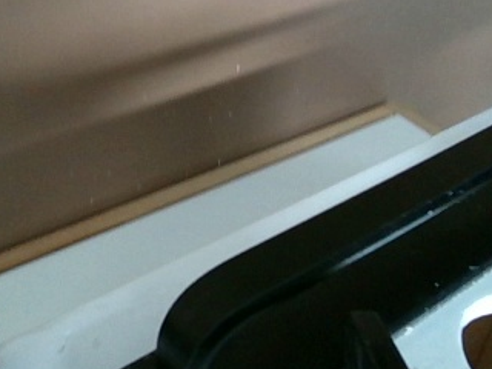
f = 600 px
[INFO] the handle near (389, 216) horizontal side vs hand: right
[INFO] the handle near (389, 216) offset above or below gripper aim (wrist camera): 3.2 centimeters up
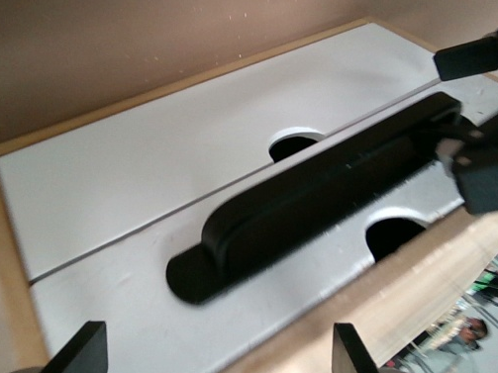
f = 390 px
[INFO] the handle near (322, 192) horizontal side vs hand: right
[INFO] the handle near (322, 192) offset above or below gripper aim (wrist camera): 5.5 centimeters up
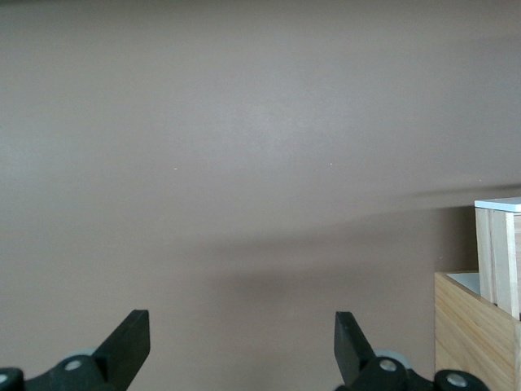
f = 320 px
[INFO] the drawer near (496, 261) horizontal side vs hand: right
